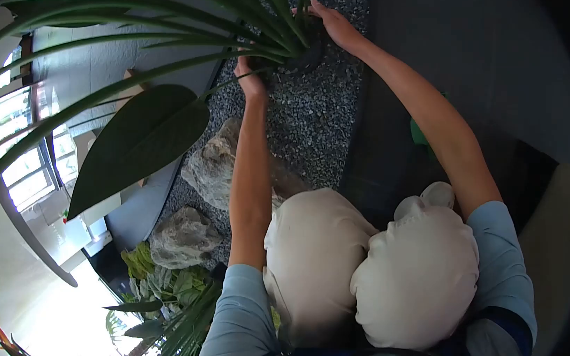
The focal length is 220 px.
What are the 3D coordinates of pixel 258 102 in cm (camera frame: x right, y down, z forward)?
(-5.3, -15.3, 41.5)

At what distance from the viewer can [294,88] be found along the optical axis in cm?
44.8

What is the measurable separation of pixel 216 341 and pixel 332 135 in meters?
0.453

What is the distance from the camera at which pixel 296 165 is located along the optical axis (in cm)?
52.4

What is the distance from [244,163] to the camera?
14.97 inches

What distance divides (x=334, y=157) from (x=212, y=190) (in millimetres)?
315

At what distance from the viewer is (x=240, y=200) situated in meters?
0.347

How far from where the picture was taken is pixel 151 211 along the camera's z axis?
928 millimetres

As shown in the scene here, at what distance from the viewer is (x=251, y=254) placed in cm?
29.5

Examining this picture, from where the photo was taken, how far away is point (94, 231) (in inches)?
49.82

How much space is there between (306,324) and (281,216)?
145mm

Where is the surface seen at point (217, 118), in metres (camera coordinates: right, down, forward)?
(-0.183, -0.168, 0.558)

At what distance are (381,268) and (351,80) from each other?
1.301ft

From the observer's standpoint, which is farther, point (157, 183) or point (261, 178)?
point (157, 183)

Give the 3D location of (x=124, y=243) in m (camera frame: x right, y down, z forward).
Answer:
(-1.381, 0.556, 1.402)

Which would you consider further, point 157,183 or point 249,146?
point 157,183

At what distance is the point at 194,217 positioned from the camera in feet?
2.161

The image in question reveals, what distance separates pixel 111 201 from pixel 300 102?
4.010 feet

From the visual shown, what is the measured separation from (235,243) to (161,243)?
1.839ft

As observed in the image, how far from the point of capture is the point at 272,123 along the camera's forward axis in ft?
1.679
